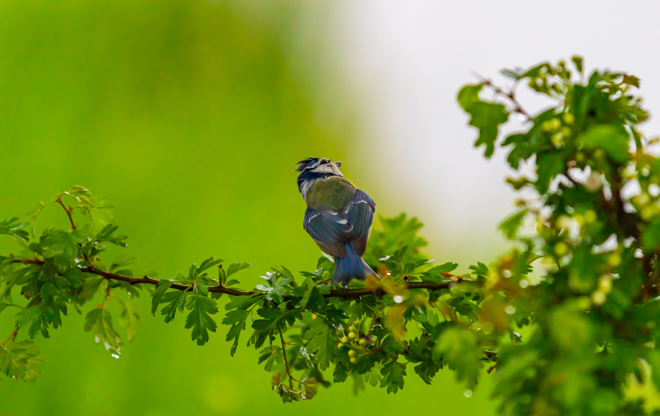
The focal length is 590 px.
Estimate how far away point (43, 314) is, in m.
0.47
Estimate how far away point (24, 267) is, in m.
0.50
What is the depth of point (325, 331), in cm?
45.9
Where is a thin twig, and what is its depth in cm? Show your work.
Location: (234, 292)
Edge pixels: (16, 262), (459, 282)
Apparent size = sqrt((459 - 16)^2 + (282 - 262)^2) = 443 px
True size: about 33.9 cm
Depth = focal length * true size / apparent size = 590 * 33.9 / 443 = 45.1 cm
